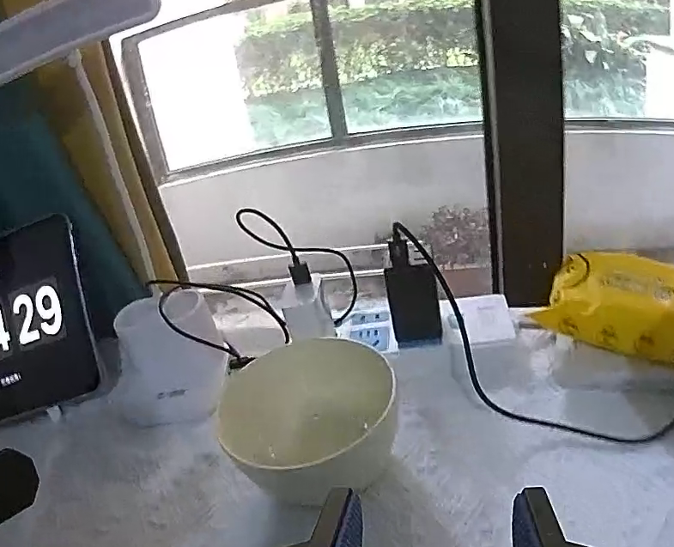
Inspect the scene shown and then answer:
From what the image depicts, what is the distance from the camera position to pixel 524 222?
50.4 cm

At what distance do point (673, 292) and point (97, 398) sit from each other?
0.515 m

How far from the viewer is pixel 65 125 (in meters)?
0.408

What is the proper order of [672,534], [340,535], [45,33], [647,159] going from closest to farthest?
[340,535] → [672,534] → [45,33] → [647,159]

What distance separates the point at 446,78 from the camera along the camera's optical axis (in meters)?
1.798

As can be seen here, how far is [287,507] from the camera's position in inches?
12.82

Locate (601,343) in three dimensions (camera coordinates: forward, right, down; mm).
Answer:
(349, 192, 48)

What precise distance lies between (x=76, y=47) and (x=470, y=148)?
1.683 meters

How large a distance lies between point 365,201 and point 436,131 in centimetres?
37.2

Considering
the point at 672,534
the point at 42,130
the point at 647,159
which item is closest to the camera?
the point at 672,534

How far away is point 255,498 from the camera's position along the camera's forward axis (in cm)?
33.8

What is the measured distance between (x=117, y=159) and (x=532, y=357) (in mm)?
395

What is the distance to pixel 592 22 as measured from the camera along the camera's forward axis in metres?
1.639

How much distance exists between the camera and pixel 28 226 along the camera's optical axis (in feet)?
1.506

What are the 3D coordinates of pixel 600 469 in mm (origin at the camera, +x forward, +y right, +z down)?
(288, 166, 122)

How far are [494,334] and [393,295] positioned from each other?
86mm

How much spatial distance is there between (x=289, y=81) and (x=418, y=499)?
1.807 meters

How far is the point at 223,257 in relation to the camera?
7.130 ft

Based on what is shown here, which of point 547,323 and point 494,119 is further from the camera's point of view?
point 494,119

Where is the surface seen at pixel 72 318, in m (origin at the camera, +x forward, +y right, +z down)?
(0.462, -0.256, 0.032)

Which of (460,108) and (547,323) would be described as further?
(460,108)

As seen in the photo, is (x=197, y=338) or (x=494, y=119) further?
(x=494, y=119)

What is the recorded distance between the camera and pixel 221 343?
1.536 feet
